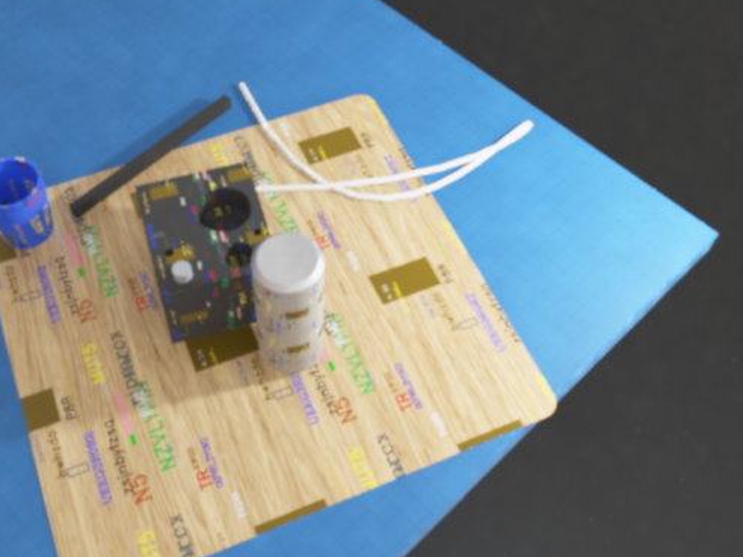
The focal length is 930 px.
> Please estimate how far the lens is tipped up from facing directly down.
~33 deg
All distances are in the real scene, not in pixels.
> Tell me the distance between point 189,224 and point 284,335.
~0.126 m
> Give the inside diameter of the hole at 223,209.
~0.046 m
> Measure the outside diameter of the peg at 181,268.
~0.015 m
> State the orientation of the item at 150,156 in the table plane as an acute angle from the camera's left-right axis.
~48 deg
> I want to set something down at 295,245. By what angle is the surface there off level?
~0 deg
